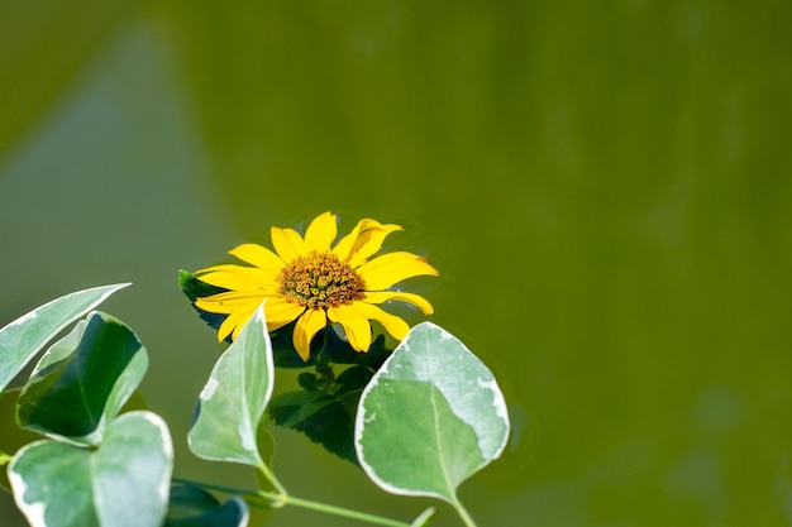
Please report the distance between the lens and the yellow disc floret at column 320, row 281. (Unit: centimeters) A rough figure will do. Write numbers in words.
Thirty-eight centimetres.
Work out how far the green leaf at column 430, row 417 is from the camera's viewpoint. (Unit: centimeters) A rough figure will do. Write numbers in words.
Thirty-three centimetres.
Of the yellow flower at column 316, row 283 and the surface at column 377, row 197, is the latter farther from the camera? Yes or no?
Yes.
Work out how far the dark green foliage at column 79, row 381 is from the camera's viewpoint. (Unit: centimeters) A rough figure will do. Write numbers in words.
Thirty-four centimetres.
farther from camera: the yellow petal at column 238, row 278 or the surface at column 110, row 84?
The surface at column 110, row 84.
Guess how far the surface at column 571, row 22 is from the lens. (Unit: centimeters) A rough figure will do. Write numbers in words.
Forty-nine centimetres.
